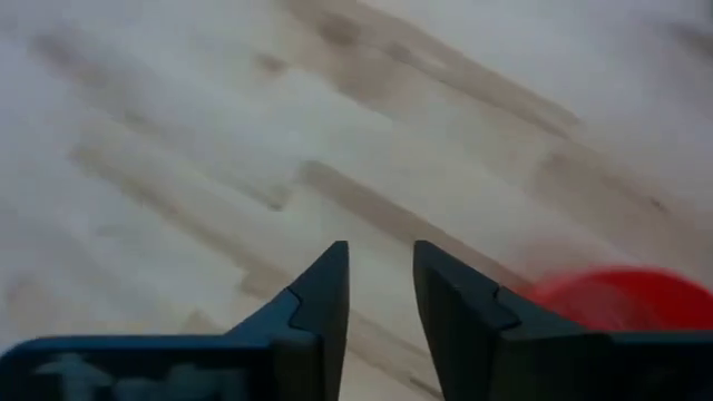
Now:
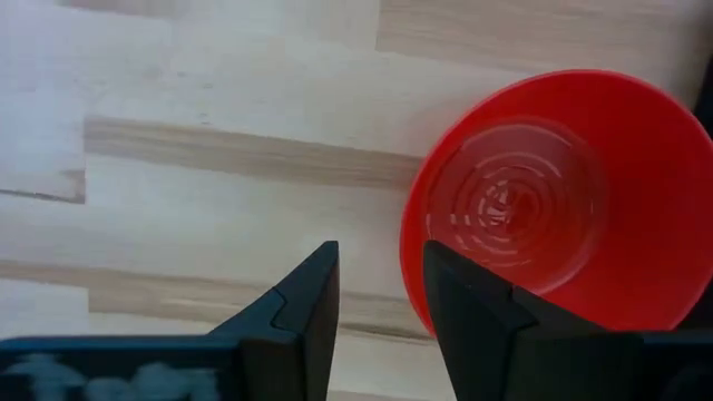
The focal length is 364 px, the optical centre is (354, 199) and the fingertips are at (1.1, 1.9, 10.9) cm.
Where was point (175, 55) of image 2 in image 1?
[386, 148]
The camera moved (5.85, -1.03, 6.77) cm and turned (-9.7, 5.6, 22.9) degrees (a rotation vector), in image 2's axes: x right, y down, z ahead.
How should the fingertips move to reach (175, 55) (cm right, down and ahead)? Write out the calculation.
In image 1: (386, 148)
Lens distortion: small
Corrected for the turn = (386, 148) rotated by (9.7, -5.6, -22.9) degrees = (316, 83)
Shift in x = 316 - 175 = 141 px
Pixels from centre = 316 - 354 = -38 px
Depth = (focal length · move right - pixels from centre · move ahead) / shift = (364 · 5.85 - (-38) · 6.77) / 141 = (2129.4 - (-257.26)) / 141 = 2386.66 / 141 = 16.9 cm
Right of the camera = (x - centre x) · depth / focal length = (175 - 354) · 16.9 / 364 = -8.3 cm
Down from the camera = (y - centre y) · depth / focal length = (55 - 199) · 16.9 / 364 = -6.7 cm
Offset = (right, down, depth) - fingertips = (-8.3, -6.7, 16.9) - (1.1, 1.9, 10.9) = (-9.4, -8.6, 6.0) cm
Would the fingertips close on that exact spot? no
